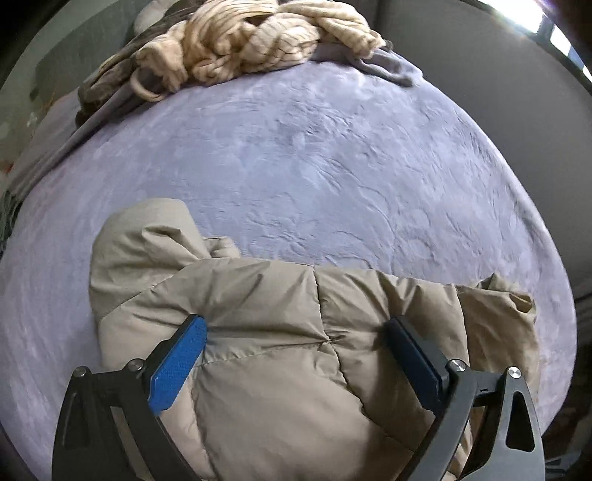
* **beige puffer jacket position in the image:** 281,333
* **point 246,218 range from camera (m):** 0.225
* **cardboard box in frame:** 0.
* **lens-to-point 227,86 distance (m):** 0.357
* **pixel of the lavender plush bed cover:** 315,155
